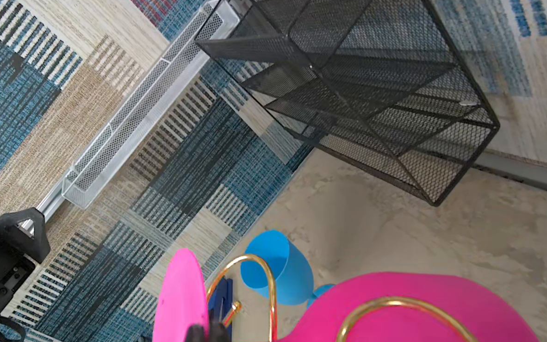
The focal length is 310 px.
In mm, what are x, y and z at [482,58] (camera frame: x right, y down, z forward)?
(236, -125, 430)

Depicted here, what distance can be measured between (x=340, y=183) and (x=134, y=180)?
44.1 cm

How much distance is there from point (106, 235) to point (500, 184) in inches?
28.16

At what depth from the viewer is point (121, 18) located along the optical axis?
0.554 metres

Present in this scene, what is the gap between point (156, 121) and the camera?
56.6 centimetres

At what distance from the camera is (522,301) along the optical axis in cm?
41.8

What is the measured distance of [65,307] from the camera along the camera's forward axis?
664 millimetres

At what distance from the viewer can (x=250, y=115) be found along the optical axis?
29.61 inches

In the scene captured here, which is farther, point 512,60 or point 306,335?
point 512,60

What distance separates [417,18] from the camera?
16.85 inches

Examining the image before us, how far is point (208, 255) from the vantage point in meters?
0.812

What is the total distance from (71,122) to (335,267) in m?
0.562

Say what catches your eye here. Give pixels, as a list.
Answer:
- pink wine glass bowl (415, 340)

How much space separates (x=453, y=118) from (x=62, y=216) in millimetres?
708

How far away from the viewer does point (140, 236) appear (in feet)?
2.317

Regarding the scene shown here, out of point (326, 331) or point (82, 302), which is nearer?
point (326, 331)

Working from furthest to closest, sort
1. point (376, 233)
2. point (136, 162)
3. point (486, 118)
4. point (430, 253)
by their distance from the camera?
point (136, 162), point (376, 233), point (430, 253), point (486, 118)

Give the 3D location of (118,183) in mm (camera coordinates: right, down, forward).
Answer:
(-347, 27, 642)
